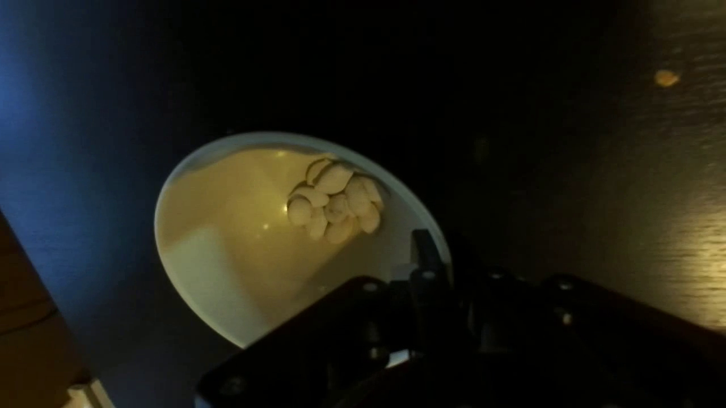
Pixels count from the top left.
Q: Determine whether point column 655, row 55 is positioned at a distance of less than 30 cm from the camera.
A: yes
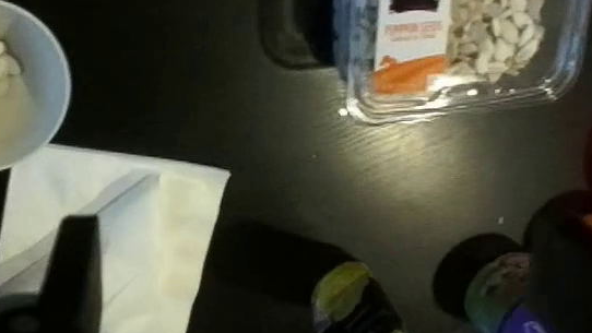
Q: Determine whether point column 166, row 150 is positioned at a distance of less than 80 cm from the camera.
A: yes
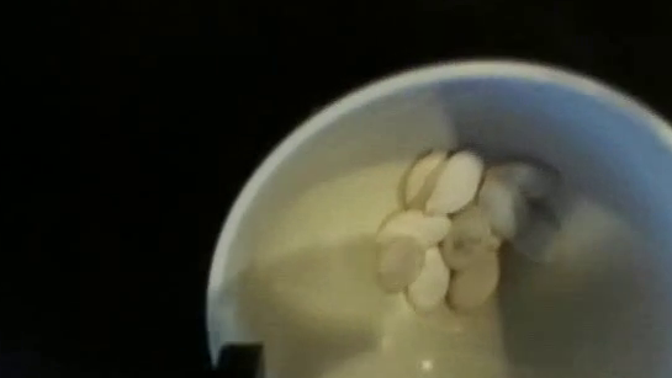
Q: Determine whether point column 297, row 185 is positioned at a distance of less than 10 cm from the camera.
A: no
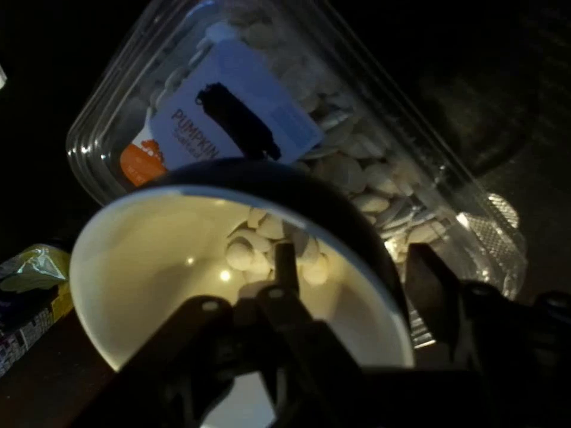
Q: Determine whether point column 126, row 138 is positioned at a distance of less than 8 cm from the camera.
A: no
